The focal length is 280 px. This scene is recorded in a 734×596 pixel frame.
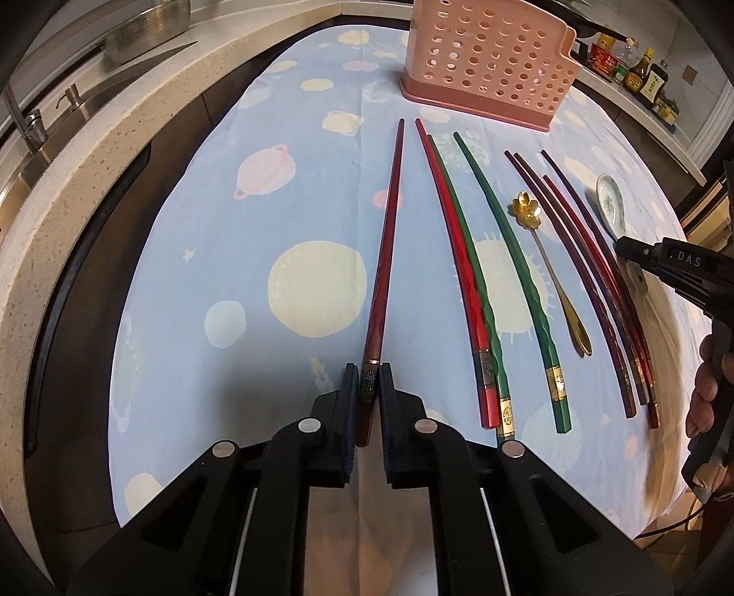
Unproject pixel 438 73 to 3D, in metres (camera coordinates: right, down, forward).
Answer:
(0.067, -0.213, 0.199)

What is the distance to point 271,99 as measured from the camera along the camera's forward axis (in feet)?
0.71

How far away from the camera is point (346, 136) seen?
0.19 m

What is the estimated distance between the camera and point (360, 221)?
0.16 meters

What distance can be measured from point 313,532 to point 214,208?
193mm

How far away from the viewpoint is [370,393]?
12.2cm

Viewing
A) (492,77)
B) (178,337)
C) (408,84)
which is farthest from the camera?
(408,84)

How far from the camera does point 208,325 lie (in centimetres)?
12.9

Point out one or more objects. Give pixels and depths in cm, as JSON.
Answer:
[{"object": "green chopstick", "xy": [479, 281], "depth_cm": 14.8}, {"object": "dark red chopstick", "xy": [385, 247], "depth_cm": 15.4}, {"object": "blue planet-print tablecloth", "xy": [285, 193], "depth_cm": 16.5}]

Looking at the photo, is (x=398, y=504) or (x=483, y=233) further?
(x=483, y=233)

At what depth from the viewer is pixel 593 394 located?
0.13m

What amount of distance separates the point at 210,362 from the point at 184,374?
0.02 metres

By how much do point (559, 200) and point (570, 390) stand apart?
0.16 m

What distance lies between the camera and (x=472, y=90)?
209 mm

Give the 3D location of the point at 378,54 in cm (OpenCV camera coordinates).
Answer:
(1.5, -34.0, 28.7)

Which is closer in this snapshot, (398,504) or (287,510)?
(287,510)

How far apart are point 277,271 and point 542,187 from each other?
0.703ft

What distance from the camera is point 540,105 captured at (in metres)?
0.21
